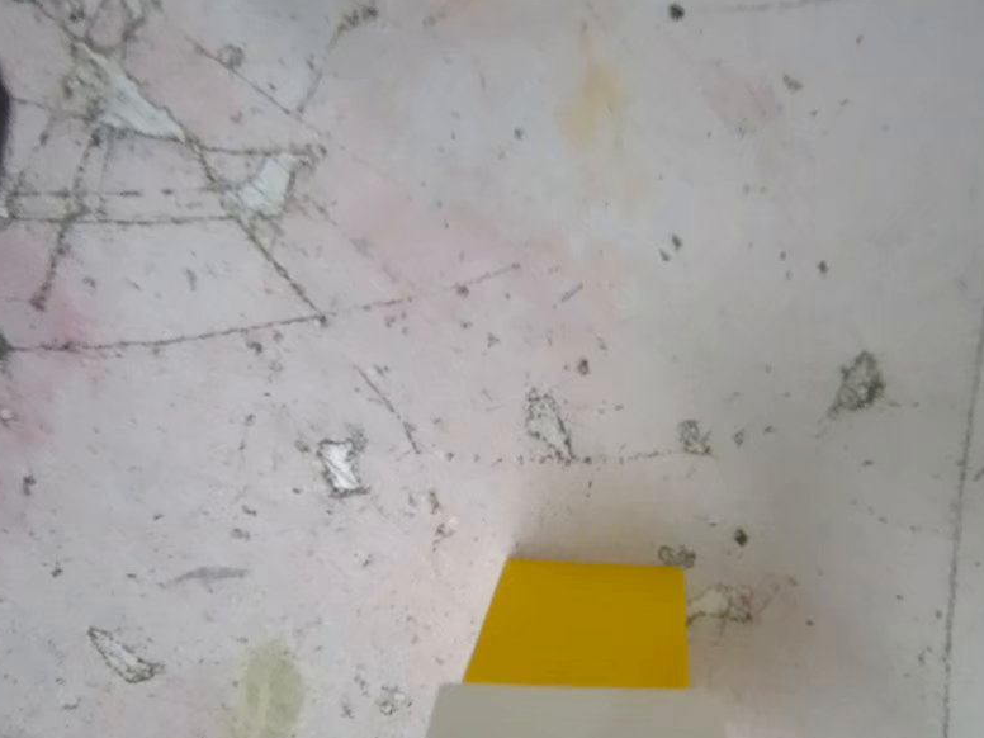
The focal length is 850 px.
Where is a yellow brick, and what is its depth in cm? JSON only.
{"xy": [585, 623], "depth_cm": 13.2}
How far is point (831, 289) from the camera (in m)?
0.133
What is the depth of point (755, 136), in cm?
12.7
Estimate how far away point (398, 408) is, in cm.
14.7
